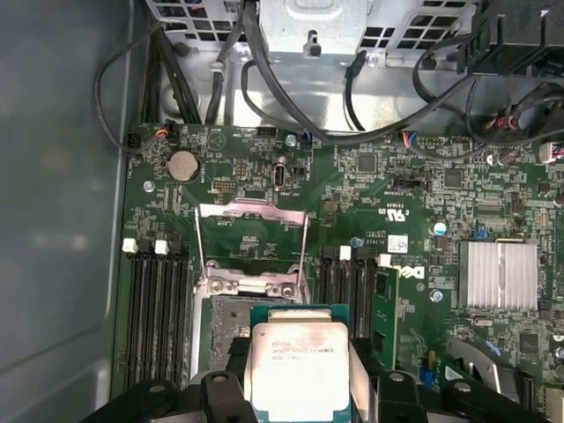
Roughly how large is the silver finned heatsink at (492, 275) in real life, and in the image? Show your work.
True span ≈ 4.8 cm
Edge pixels: (460, 274), (537, 277)
Apparent span = √((537 − 460)² + (277 − 274)²) = 77 px
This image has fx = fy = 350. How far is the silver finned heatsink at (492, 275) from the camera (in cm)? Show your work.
Depth = focal length × true span / apparent span = 350 × 4.8 / 77 = 21.8 cm
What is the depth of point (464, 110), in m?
0.24
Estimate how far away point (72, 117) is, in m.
0.18
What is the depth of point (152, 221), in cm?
23.5
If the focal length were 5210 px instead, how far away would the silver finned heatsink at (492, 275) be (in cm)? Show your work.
Depth = focal length × true span / apparent span = 5210 × 4.8 / 77 = 324.8 cm
